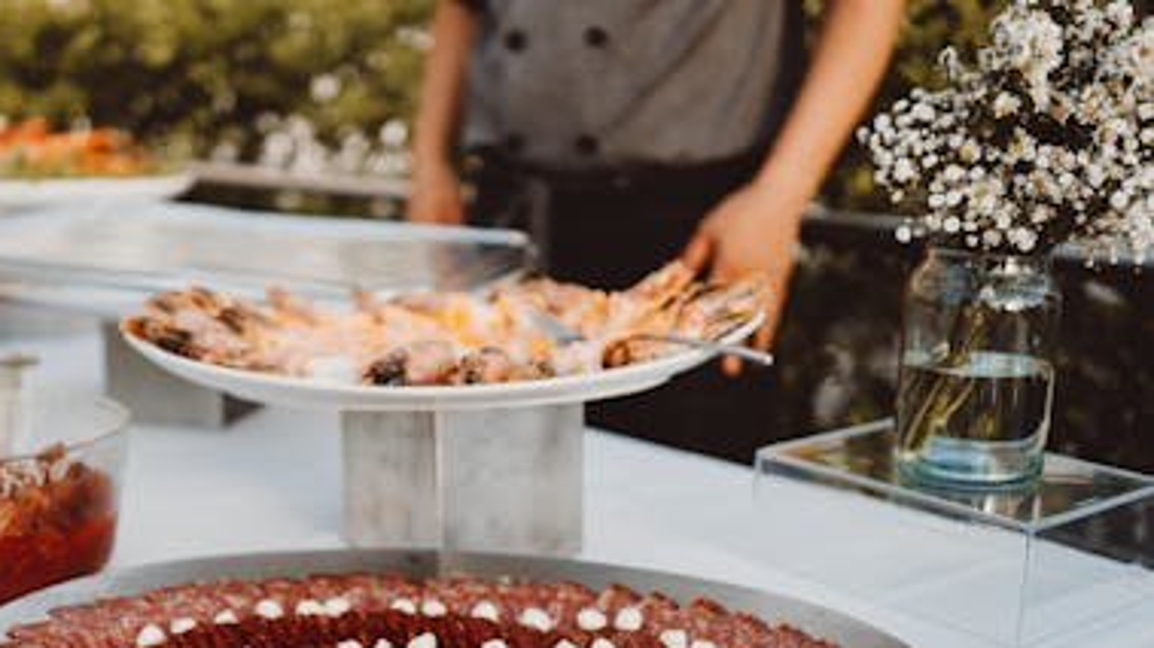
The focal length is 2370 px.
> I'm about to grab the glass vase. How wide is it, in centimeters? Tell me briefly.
roughly 11 centimeters
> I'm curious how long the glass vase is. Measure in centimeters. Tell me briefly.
close to 17 centimeters
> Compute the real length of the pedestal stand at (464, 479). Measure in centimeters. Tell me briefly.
Approximately 18 centimeters.
